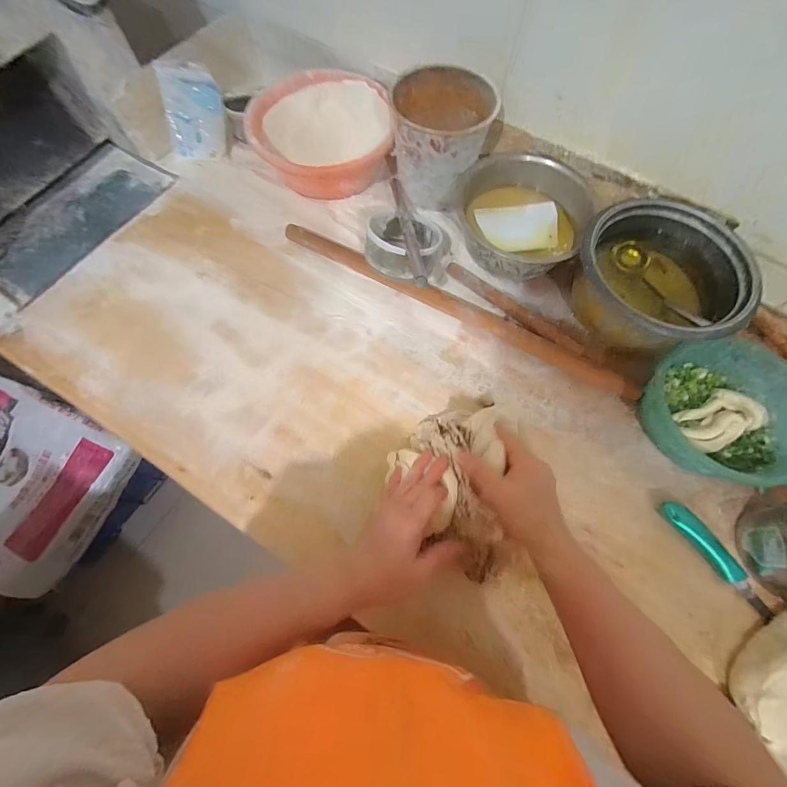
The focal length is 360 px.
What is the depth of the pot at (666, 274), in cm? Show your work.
Opposite edges: (572, 283), (763, 283)
True size ≈ 30.3 cm
Size in the image = 763 - 572 = 191 px
Depth = focal length * true size / size in the image = 360 * 30.3 / 191 = 57.1 cm
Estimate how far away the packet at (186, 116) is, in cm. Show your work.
Opposite edges: (182, 62), (207, 159)
True size ≈ 19.4 cm
Size in the image = sqrt((207 - 182)^2 + (159 - 62)^2) = 100 px
Depth = focal length * true size / size in the image = 360 * 19.4 / 100 = 69.8 cm
